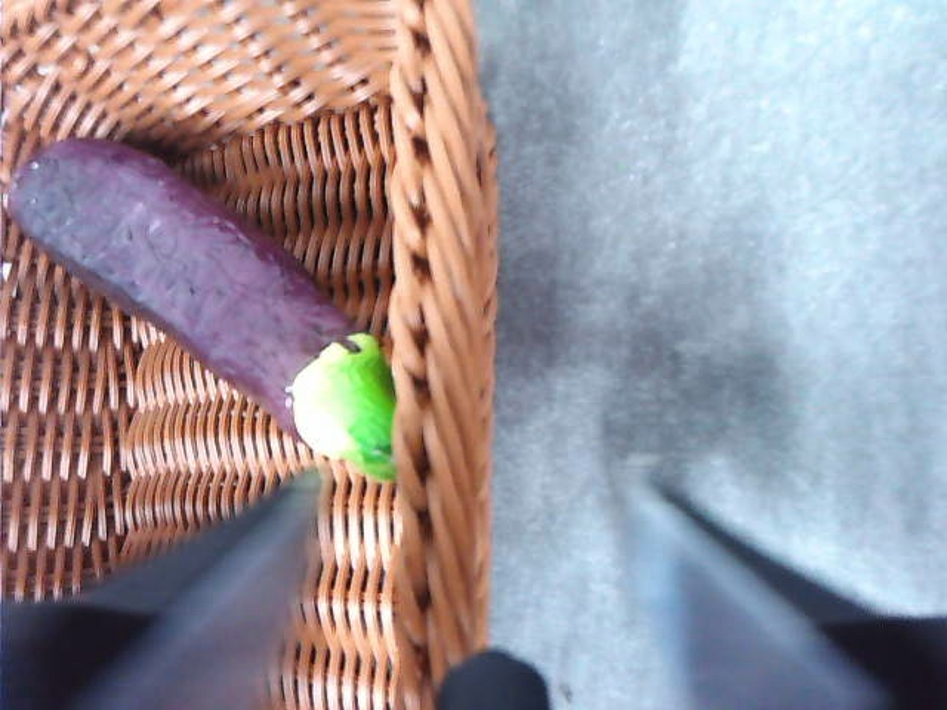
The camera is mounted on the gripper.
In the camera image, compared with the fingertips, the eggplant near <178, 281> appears higher.
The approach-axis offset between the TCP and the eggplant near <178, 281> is 0.04m.
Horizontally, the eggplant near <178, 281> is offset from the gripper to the left.
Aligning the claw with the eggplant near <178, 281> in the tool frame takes 0.07m to the left and 0.03m up.
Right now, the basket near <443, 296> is 0.04m from the gripper tips.
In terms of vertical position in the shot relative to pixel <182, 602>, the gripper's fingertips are further up.
